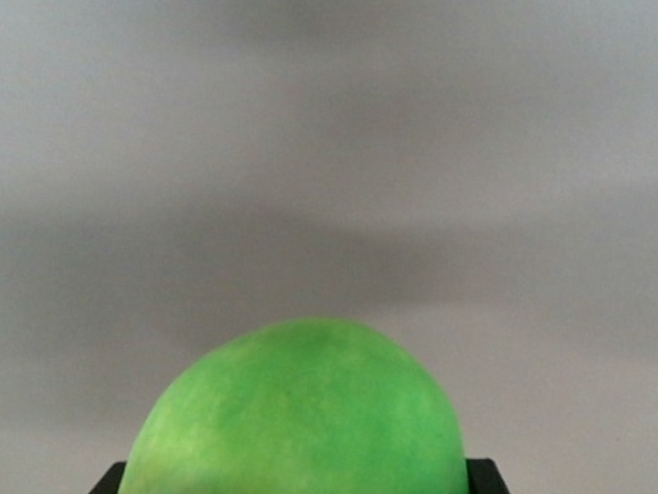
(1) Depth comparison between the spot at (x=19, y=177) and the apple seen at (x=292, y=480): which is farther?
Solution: The spot at (x=19, y=177)
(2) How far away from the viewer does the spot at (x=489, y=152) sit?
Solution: 23 cm
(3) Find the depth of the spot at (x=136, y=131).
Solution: 25 cm
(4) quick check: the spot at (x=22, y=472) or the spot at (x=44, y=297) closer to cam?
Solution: The spot at (x=44, y=297)
